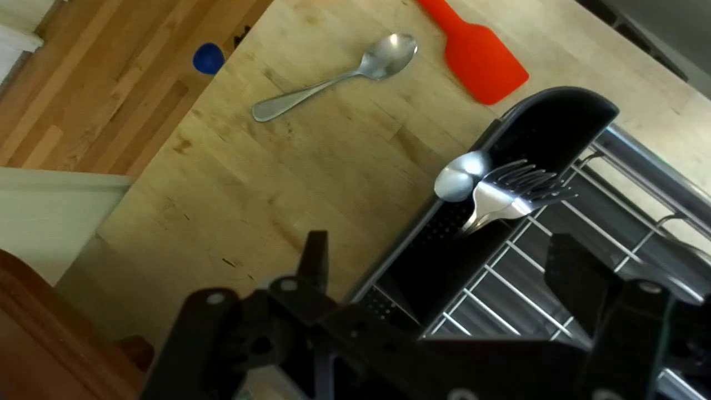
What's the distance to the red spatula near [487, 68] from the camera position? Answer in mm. 423
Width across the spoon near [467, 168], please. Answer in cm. 2.2
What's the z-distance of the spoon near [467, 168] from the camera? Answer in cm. 27.6
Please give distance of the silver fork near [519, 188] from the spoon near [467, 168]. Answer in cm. 3.5
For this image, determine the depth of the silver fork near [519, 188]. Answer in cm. 26.0
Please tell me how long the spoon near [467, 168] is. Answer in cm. 4.1
